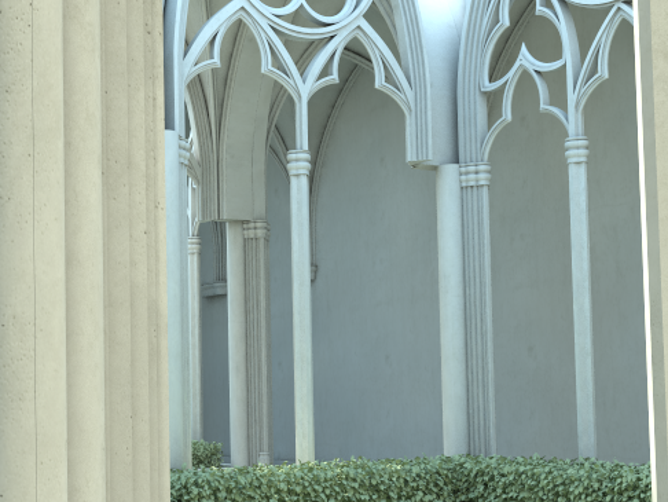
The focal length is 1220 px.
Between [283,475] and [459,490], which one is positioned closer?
[283,475]

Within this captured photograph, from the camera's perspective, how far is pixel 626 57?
17.5 meters

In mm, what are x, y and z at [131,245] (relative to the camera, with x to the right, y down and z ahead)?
(-322, -9, 1923)

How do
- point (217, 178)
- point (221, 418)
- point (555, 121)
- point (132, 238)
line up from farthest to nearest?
point (221, 418) → point (555, 121) → point (217, 178) → point (132, 238)

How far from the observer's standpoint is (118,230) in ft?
6.17

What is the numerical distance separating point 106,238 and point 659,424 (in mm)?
1429

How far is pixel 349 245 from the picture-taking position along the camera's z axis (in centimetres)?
2264

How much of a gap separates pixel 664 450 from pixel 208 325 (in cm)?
2444

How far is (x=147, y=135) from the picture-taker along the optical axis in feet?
6.60

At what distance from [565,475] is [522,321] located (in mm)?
8174

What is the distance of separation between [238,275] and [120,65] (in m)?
15.4

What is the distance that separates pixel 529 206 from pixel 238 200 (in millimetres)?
4596

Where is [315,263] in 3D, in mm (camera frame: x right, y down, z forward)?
(-366, 241, 23496)

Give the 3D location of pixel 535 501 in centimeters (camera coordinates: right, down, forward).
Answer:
(183, 229, 1130)

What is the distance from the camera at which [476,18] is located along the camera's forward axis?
1366 cm

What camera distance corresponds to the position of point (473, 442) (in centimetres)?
1327

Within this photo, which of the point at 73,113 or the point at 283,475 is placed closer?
the point at 73,113

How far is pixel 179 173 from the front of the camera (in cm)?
1161

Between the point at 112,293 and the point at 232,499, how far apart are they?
8.91 m

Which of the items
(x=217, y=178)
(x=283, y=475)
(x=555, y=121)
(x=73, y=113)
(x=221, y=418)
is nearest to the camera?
(x=73, y=113)

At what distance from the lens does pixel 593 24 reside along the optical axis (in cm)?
1808

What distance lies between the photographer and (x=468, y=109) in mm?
13659

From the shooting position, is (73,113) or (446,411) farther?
(446,411)
